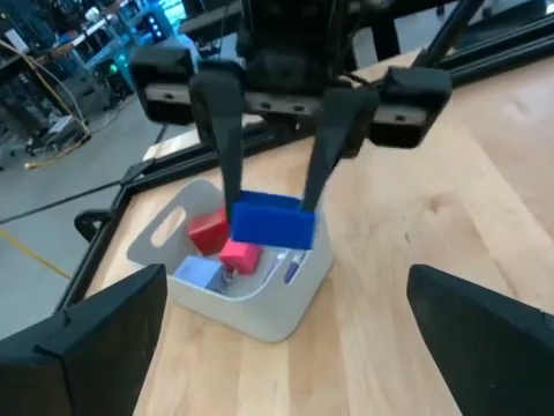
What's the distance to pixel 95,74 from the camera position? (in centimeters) 444.3 cm
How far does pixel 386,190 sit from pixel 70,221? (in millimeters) 2784 mm
